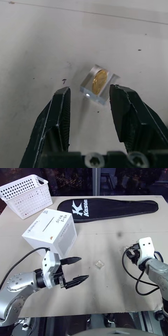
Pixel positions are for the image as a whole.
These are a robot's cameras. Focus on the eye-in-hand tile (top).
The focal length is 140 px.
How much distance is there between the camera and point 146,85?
0.473 ft

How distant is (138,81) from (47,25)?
13.2cm

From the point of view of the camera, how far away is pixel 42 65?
150 millimetres

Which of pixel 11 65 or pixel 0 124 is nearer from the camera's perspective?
pixel 0 124

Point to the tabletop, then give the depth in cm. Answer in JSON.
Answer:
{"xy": [8, 45], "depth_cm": 16.0}

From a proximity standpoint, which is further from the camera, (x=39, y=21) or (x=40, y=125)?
(x=39, y=21)

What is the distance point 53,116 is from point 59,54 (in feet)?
0.344

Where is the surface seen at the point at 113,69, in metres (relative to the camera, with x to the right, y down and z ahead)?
(0.031, -0.015, 0.151)

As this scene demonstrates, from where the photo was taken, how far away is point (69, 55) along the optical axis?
0.520ft

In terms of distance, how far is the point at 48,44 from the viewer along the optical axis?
16.4 cm

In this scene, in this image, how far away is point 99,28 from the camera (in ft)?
0.599

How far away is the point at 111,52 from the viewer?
164 millimetres

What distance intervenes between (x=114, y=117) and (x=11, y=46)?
14.1 cm

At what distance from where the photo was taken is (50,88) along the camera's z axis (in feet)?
0.452

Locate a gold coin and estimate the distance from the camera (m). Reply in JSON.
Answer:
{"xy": [99, 81], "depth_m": 0.135}

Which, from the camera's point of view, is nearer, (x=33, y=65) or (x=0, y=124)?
(x=0, y=124)

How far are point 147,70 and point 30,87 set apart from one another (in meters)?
0.125

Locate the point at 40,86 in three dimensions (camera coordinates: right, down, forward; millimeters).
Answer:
(-44, 2, 138)

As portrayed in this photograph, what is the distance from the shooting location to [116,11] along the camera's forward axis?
20.1cm
